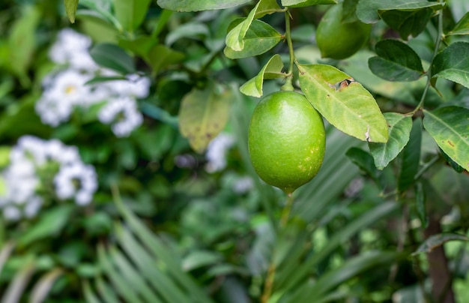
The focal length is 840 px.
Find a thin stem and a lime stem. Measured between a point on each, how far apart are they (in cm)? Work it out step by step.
Thin stem: pixel (432, 58), depth ~ 52.2 cm
Lime stem: pixel (291, 52), depth ~ 46.7 cm
Offset in the image plane ~ 9.2 cm
Depth offset = 52.2 - 46.7 = 5.5 cm
Straight-line distance = sqrt(offset in the image plane**2 + depth offset**2) = sqrt(9.2**2 + 5.5**2) = 10.7 cm
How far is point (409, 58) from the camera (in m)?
0.512
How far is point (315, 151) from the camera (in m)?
0.460
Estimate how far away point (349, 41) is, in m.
0.524
